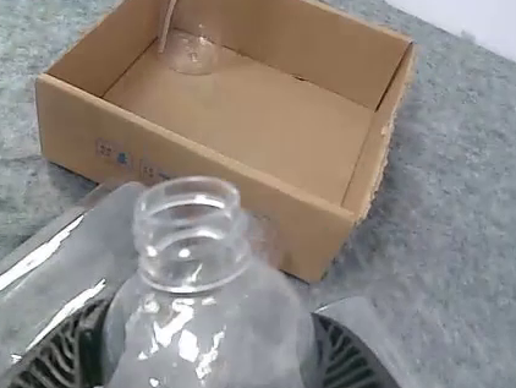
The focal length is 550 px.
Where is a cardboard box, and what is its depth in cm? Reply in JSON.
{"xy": [290, 121], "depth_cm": 34.0}
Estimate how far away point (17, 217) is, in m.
0.26
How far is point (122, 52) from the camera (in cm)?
32.7
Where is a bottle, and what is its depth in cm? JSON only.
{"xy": [192, 11], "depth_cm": 34.4}
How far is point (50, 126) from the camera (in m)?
0.27
